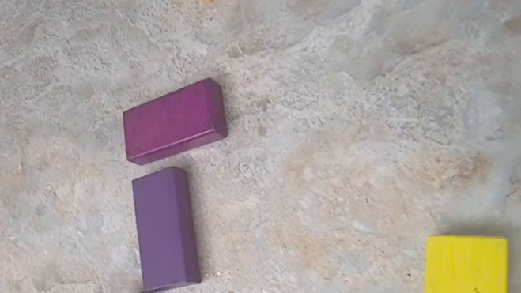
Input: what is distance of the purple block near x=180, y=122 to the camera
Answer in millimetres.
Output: Approximately 299 mm.
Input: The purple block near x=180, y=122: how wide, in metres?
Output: Approximately 0.032 m.
